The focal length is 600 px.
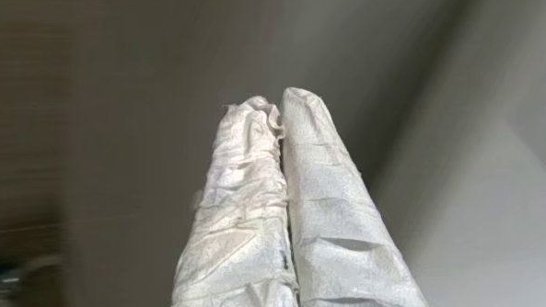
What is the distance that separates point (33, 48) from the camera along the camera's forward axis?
1.337 feet

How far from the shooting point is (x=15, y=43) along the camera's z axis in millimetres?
399

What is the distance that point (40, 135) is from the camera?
462mm

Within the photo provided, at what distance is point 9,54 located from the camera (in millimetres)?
403

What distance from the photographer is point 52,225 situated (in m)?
0.54
